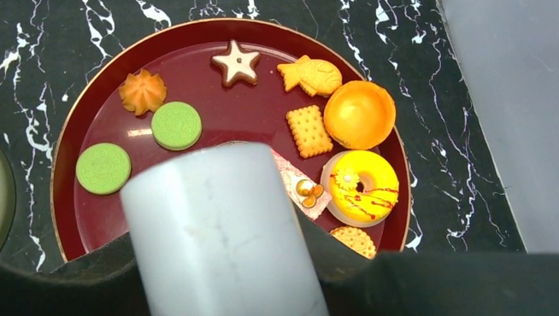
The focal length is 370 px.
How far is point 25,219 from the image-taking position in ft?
0.945

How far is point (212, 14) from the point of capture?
37.7cm

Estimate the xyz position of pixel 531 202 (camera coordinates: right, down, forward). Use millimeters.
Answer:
(251, 45, 389)

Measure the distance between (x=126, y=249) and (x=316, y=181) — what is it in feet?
0.881

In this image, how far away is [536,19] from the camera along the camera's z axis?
369 millimetres

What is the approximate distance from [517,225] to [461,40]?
0.225 metres

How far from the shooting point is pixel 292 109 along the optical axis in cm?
36.1

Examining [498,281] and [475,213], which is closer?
[498,281]

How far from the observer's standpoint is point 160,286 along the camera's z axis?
7.6cm

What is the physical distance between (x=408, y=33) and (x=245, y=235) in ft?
1.323

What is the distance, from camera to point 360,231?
1.079ft

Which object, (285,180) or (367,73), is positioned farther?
(367,73)

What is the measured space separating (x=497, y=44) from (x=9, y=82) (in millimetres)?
492

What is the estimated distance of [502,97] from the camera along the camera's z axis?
1.365 feet

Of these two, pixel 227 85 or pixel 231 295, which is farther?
pixel 227 85

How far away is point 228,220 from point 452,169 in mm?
355

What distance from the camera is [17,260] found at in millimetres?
278

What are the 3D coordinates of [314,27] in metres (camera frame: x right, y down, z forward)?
(0.036, -0.139, 0.398)

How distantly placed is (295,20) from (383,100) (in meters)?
0.135

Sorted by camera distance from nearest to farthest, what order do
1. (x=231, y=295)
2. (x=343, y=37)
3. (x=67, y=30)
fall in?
1. (x=231, y=295)
2. (x=67, y=30)
3. (x=343, y=37)

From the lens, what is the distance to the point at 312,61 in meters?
0.361

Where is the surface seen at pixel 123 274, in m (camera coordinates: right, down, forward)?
(-0.029, 0.021, 0.066)

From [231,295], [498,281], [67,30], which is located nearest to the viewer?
[498,281]
